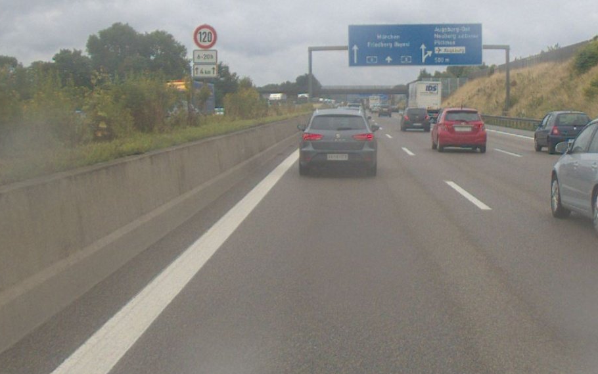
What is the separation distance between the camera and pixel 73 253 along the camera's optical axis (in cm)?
849

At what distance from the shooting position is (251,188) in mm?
19572

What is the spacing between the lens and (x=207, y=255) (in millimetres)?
11061

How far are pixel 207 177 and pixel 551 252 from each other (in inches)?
263

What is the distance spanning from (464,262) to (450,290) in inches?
69.6

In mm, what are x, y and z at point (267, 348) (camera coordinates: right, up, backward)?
(-199, -974, -6864)

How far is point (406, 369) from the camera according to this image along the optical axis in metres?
6.28

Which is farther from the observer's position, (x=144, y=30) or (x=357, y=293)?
(x=144, y=30)

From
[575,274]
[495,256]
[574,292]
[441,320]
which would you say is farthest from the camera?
[495,256]

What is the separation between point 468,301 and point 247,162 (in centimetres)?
1454

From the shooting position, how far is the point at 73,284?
823 cm

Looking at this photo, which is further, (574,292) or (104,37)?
(104,37)

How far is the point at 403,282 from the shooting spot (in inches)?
366

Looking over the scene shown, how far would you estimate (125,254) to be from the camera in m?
10.1

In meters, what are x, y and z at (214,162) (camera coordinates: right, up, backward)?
(-1.39, 0.40, -17.63)

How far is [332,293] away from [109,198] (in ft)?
8.19

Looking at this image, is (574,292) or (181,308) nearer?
(181,308)

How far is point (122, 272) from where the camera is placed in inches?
385

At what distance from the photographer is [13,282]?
706 centimetres

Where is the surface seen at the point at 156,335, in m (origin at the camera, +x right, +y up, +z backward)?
(-0.94, -0.94, -7.26)

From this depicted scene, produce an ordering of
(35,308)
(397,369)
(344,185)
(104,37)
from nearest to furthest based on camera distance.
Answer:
(397,369) < (35,308) < (344,185) < (104,37)

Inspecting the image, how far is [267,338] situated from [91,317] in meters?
1.44

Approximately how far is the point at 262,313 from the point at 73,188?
201cm
